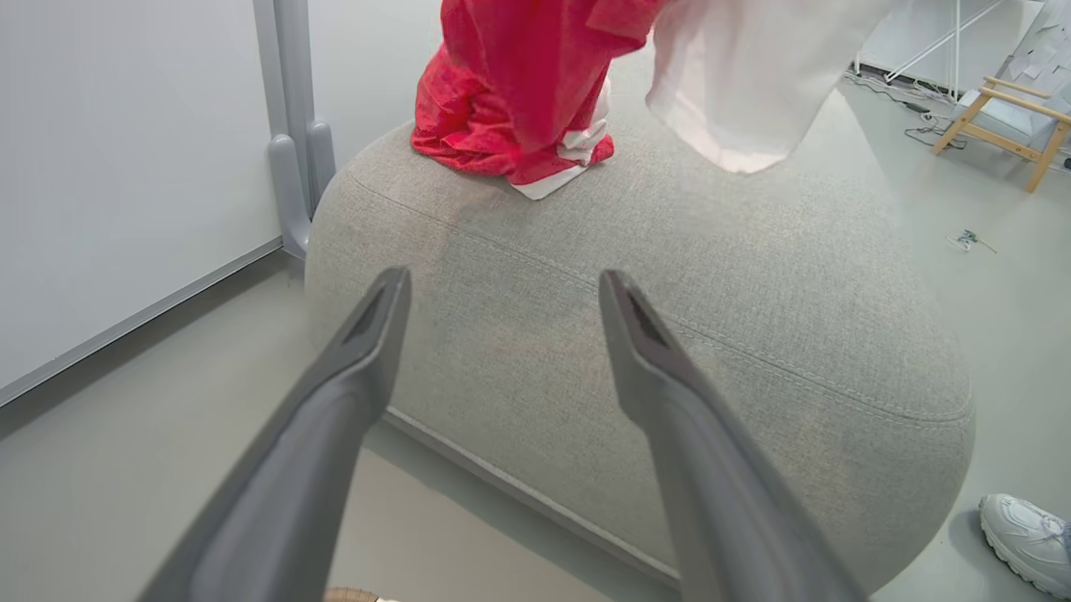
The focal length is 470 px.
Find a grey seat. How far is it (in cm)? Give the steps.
Position in the image: (766, 257)
Opposite edges: (310, 243), (966, 377)
Apparent size = √((966 − 310)² + (377 − 243)²) = 670 px
Real size ≈ 51.6 cm
Distance = focal length × real size ÷ apparent size = 470 × 51.6 ÷ 670 = 36.2 cm
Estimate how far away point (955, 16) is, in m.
2.83
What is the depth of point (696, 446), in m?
0.07
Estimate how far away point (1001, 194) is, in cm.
191.0
